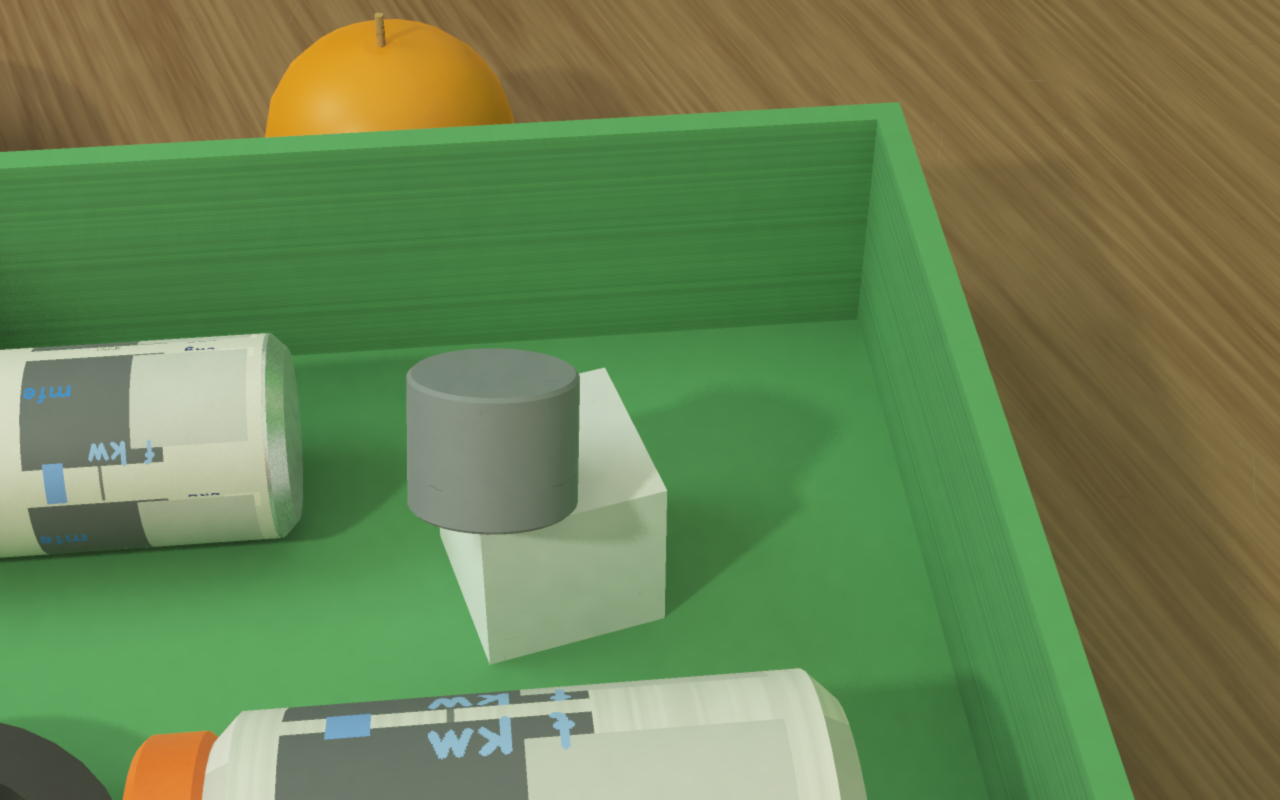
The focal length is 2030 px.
width of the cylinder @ (492, 440) in scene: 38 mm
